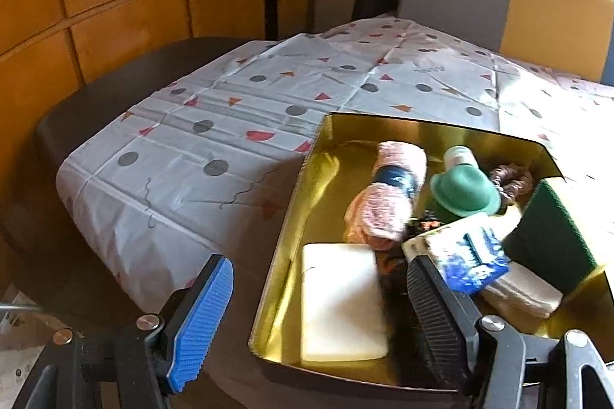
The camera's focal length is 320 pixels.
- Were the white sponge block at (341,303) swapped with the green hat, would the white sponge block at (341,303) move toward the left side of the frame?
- No
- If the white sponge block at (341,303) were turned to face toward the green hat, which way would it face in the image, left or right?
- Right
